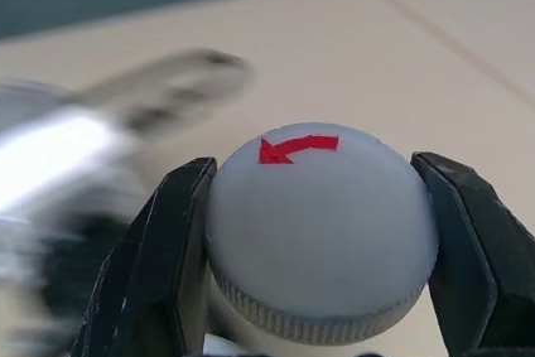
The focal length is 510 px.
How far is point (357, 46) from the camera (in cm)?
65.1
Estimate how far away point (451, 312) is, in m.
0.100
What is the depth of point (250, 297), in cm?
9.7
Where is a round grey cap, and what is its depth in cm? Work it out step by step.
Position in the image: (322, 227)
Opposite edges: (207, 234), (435, 234)
Apparent size = 435 - 207 = 228 px
Real size ≈ 4.8 cm
Depth = focal length · real size / apparent size = 510 · 4.8 / 228 = 10.7 cm
